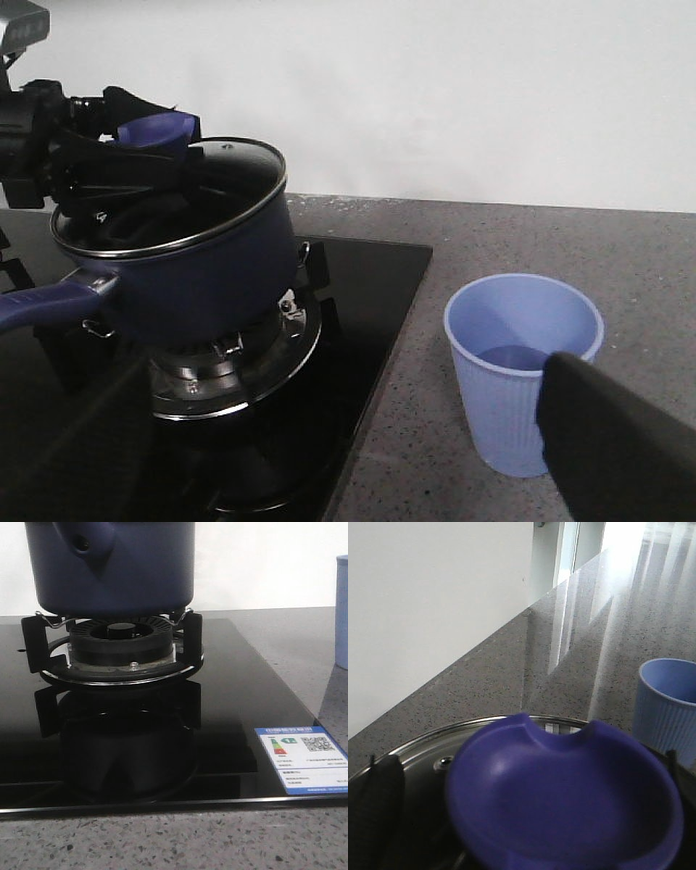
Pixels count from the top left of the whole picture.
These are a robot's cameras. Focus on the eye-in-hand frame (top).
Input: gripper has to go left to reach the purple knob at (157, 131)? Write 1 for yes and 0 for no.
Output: 1
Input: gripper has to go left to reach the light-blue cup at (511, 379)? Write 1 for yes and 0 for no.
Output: 0
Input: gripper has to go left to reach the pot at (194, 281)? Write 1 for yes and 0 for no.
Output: 1
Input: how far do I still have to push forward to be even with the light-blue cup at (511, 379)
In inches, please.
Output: 4.8 in
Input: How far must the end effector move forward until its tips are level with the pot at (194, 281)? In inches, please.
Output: 7.6 in
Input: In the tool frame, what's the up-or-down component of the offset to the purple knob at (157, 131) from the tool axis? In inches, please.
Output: 0.8 in up
